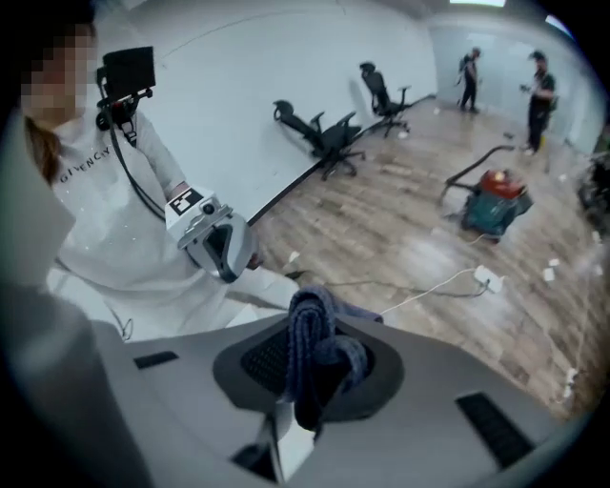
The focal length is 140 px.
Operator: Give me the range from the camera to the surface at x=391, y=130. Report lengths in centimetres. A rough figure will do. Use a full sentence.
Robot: From the viewpoint of this photo, the surface at x=391, y=130 is 197 centimetres away.
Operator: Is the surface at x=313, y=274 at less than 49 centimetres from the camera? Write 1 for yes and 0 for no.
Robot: 0
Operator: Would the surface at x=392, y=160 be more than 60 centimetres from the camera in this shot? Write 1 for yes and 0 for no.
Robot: 1
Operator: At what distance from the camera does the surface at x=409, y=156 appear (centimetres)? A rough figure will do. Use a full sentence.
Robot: From the lens, the surface at x=409, y=156 is about 146 centimetres away.
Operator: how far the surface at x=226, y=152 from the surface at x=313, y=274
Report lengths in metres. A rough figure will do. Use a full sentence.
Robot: Taking depth into account, the surface at x=226, y=152 and the surface at x=313, y=274 are 1.60 metres apart.
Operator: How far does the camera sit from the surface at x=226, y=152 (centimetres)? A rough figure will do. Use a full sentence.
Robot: The z-distance from the camera to the surface at x=226, y=152 is 132 centimetres.
